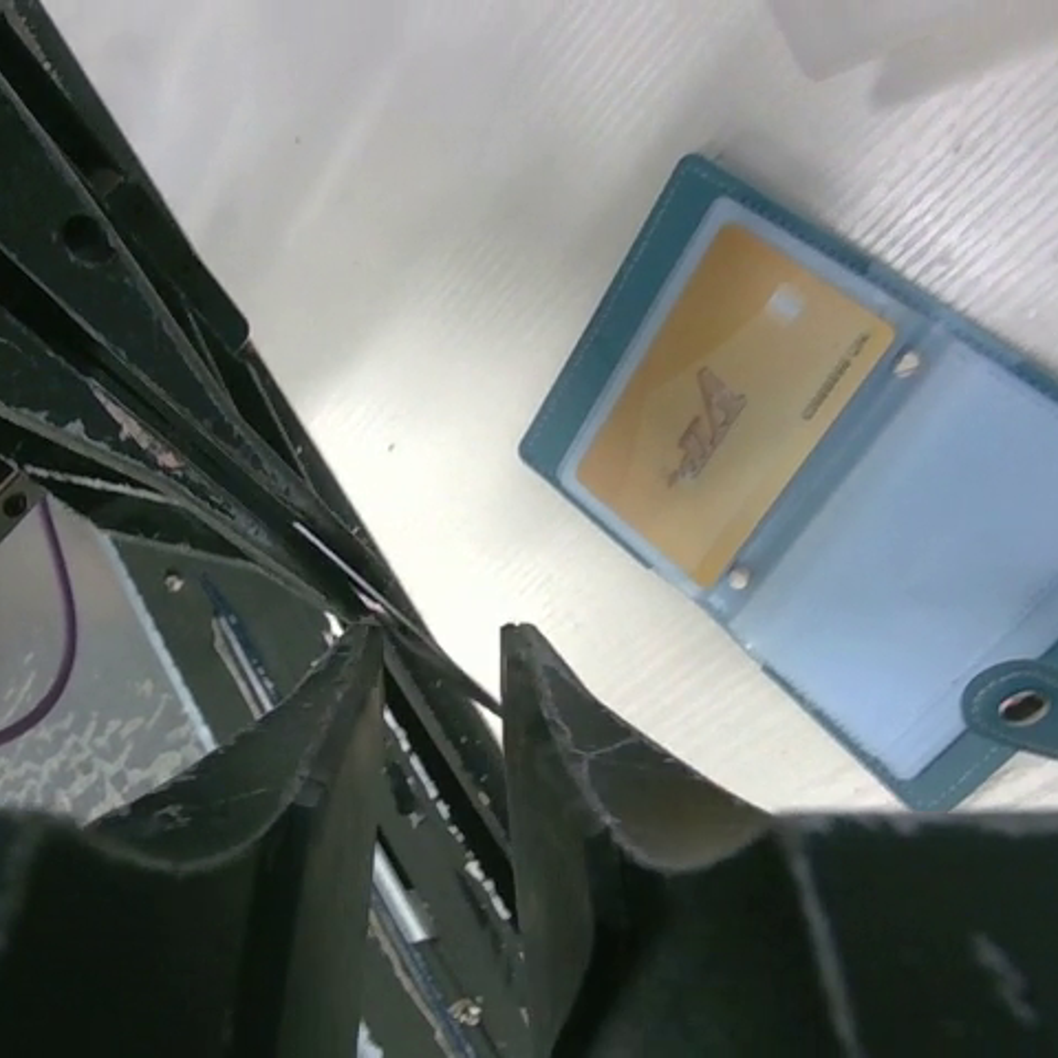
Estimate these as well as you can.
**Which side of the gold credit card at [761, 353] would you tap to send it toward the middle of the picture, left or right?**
right

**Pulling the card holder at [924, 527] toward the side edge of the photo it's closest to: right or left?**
right

